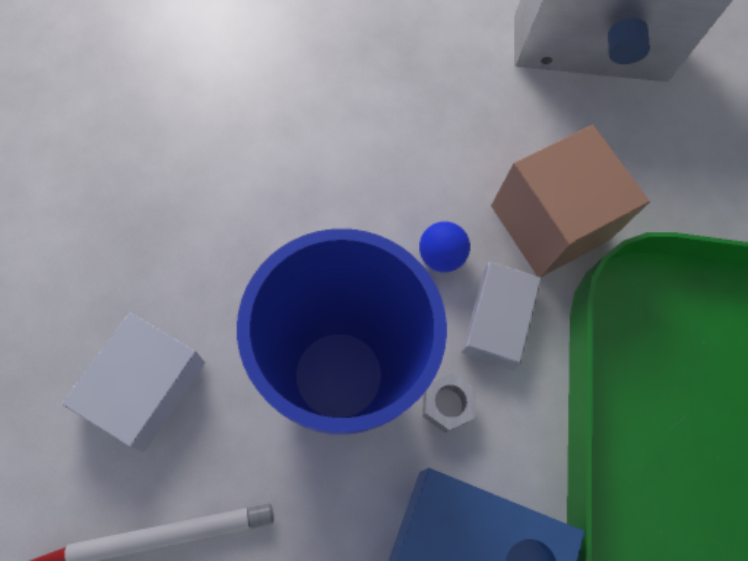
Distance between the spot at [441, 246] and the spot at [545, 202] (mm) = 58
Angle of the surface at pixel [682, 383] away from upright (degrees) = 90
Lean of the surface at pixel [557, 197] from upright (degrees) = 90
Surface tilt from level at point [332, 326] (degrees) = 79
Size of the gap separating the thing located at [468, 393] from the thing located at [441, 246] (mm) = 56
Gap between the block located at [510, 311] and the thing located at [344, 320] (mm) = 38
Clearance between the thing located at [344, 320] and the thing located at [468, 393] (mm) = 17
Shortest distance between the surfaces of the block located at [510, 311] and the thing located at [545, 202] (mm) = 5
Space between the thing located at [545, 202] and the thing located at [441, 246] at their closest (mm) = 29
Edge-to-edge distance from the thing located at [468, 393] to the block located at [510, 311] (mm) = 16
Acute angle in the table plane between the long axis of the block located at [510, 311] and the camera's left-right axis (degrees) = 72
